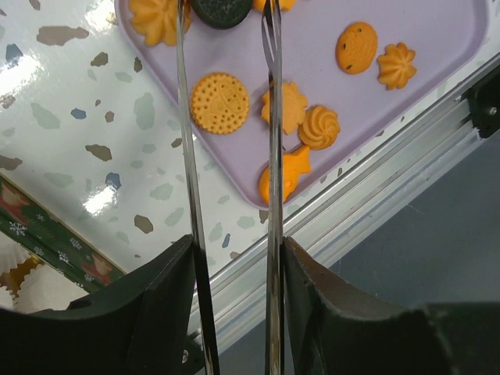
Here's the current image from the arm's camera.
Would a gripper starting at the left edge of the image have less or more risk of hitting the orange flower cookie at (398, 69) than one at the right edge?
less
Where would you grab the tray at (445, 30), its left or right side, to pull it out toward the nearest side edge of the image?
right
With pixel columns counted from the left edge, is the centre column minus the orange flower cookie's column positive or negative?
negative
